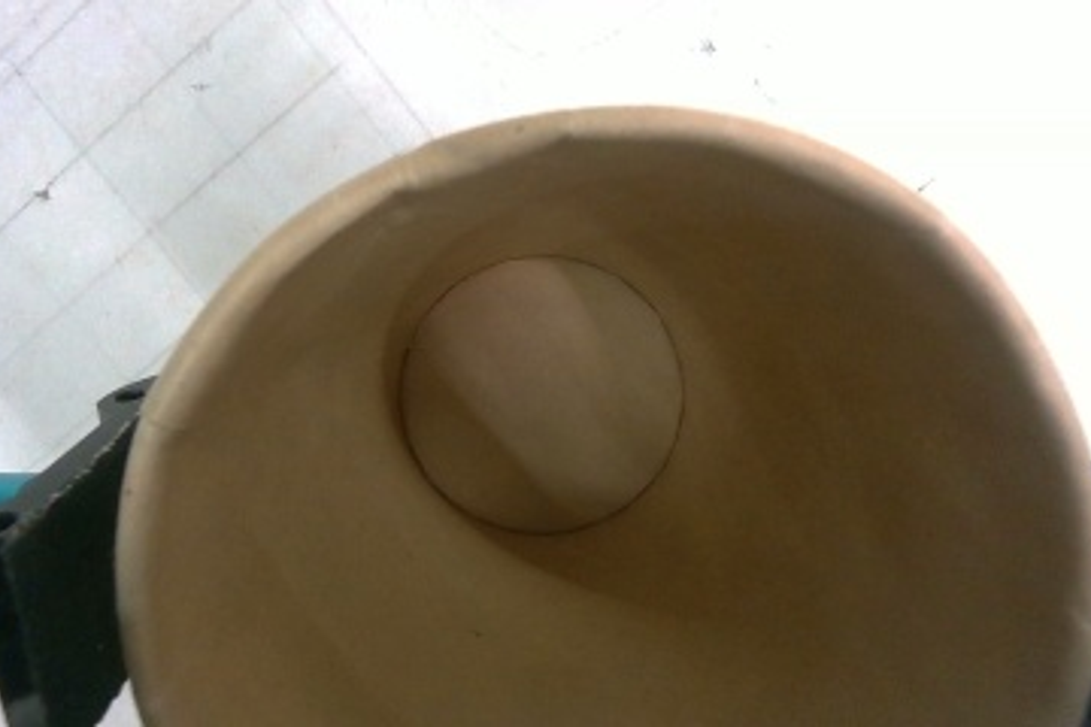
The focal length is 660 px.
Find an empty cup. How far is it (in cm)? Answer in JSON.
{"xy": [580, 455], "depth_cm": 12.3}
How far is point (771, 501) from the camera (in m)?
0.082
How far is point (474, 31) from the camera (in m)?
0.116
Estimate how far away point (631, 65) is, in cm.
11.6
